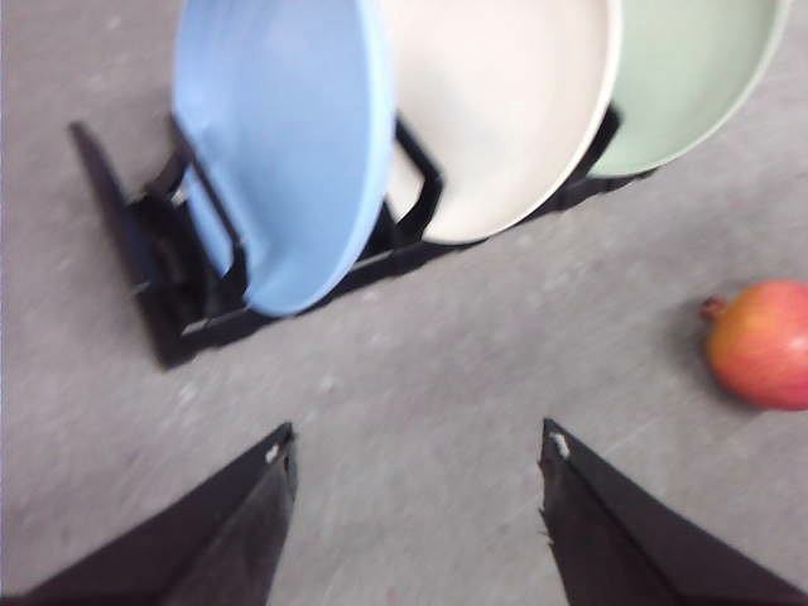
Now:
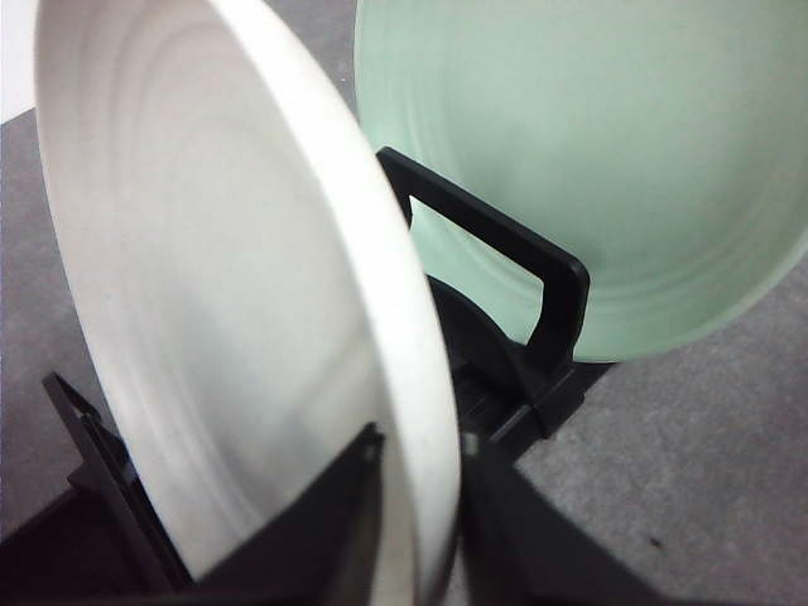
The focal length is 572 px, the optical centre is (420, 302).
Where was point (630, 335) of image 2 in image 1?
[621, 165]
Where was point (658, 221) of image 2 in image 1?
[652, 116]
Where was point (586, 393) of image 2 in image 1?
[581, 201]
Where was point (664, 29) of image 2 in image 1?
[688, 26]
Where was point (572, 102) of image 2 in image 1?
[631, 47]
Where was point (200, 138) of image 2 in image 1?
out of view
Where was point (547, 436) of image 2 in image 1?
[559, 210]
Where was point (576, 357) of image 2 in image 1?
[590, 172]
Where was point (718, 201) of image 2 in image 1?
[683, 111]
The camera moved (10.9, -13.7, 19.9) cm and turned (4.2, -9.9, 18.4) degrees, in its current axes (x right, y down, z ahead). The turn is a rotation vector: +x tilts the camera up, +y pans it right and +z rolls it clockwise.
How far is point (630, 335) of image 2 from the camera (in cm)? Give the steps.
Same point in image 1: (621, 165)
Lens distortion: small
Without the rotation = (621, 165) rotated by (-4.2, 9.9, -18.4) degrees = (682, 125)
Parallax in y = 125 - 335 = -210 px
Pixels from centre = 125 - 302 = -177 px
Depth = (focal length * move down - pixels from centre * move ahead) / parallax = (572 * (-13.7) - (-177) * 19.9) / (-210) = (-7836.4 - (-3522.3)) / (-210) = -4314.1 / (-210) = 20.5 cm
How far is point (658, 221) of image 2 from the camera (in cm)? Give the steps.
Same point in image 1: (652, 116)
Lens distortion: small
Without the rotation = (652, 116) rotated by (-4.2, 9.9, -18.4) degrees = (696, 65)
Parallax in y = 65 - 221 = -156 px
Pixels from centre = 65 - 302 = -237 px
Depth = (focal length * move down - pixels from centre * move ahead) / parallax = (572 * (-13.7) - (-237) * 19.9) / (-156) = (-7836.4 - (-4716.3)) / (-156) = -3120.1 / (-156) = 20.0 cm
